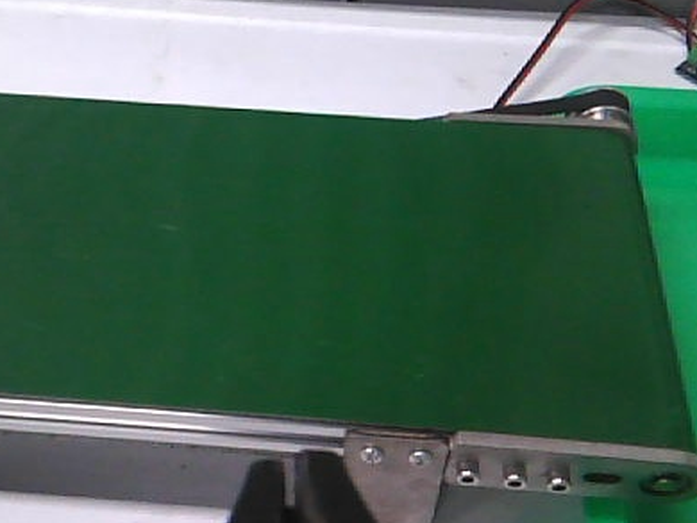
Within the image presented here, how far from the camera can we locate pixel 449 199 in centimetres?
34.7

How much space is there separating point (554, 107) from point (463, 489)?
0.168m

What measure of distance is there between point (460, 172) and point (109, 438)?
0.171 m

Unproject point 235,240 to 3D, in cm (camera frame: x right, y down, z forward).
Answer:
(-4.3, -0.8, 32.8)

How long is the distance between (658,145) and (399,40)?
160 millimetres

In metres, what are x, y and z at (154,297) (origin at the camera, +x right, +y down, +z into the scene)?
(-0.069, 0.013, 0.308)

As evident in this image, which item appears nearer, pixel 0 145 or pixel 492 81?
pixel 0 145

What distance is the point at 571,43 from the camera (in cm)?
53.1

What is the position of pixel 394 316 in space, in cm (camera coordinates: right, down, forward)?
(1.6, 1.9, 30.9)

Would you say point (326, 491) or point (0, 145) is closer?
point (326, 491)

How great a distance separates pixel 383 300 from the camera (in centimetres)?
31.4

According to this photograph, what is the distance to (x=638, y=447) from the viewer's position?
0.280 meters

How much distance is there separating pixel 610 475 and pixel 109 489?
180mm

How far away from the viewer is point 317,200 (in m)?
0.344

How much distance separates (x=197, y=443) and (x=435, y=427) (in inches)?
3.06

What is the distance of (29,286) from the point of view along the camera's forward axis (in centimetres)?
30.8

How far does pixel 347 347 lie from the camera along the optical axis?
0.300m

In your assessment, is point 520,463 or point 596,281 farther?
point 596,281

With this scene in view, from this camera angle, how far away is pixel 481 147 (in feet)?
1.206

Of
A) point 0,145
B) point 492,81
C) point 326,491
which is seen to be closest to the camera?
point 326,491

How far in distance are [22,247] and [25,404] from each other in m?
0.067

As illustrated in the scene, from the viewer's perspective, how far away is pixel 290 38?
52.4 centimetres

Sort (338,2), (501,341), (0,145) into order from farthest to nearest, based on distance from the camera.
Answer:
(338,2), (0,145), (501,341)
